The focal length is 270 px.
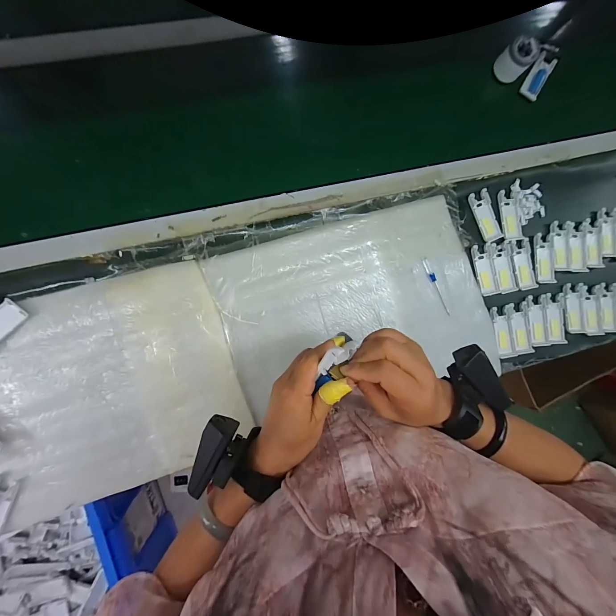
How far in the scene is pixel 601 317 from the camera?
57.2cm

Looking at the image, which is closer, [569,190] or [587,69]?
[569,190]

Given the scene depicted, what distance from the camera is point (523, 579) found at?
0.17 metres

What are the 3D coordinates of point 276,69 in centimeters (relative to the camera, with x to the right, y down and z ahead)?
(-6.1, -46.0, 52.6)

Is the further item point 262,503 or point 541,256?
point 541,256

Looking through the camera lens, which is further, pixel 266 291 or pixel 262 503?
pixel 266 291

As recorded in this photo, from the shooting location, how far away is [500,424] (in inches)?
11.35

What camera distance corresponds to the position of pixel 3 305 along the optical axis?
0.44 metres

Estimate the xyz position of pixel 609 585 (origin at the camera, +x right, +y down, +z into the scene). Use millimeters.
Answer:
(170, 157, 154)

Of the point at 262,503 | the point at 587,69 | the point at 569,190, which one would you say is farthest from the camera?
the point at 587,69

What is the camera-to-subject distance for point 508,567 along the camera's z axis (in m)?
0.17

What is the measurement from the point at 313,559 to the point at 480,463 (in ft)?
0.49

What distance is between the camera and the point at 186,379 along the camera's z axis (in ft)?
1.55

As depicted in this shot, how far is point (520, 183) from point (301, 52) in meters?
0.51

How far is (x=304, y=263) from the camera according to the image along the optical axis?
1.683ft

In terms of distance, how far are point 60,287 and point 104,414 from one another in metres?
0.23

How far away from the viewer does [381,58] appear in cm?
49.3

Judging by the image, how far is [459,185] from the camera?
553 mm

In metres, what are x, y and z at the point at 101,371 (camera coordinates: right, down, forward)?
(-0.350, 0.107, 0.463)

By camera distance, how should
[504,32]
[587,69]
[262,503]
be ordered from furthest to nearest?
[587,69] → [504,32] → [262,503]

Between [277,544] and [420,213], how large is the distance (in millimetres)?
551

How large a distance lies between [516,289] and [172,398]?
69.4 cm

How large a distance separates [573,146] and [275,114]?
0.65 m
